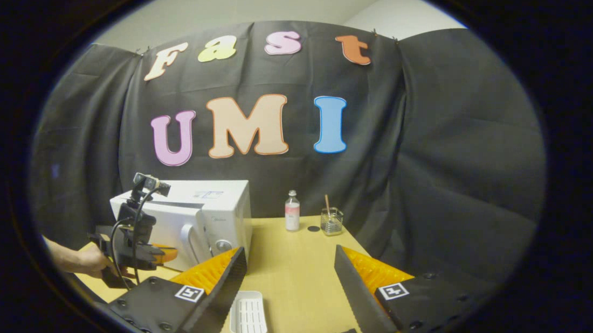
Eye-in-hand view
Operator: Along the viewing direction, how far away is point (324,191)?
Robot: around 828 mm
Operator: From the camera, how far is the small bottle at (292,211)?
Robot: around 678 mm
Operator: Is the wooden table at (294,297) farther from the camera than point (239,155), or is it the other way around?
Robot: point (239,155)
Operator: What's the range from the camera to the white microwave at (213,217)?
Robot: around 342 mm
Operator: Camera-to-point (253,231) range?
Robot: around 667 mm
Operator: Report the depth value at point (370,223).
Robot: around 900 mm
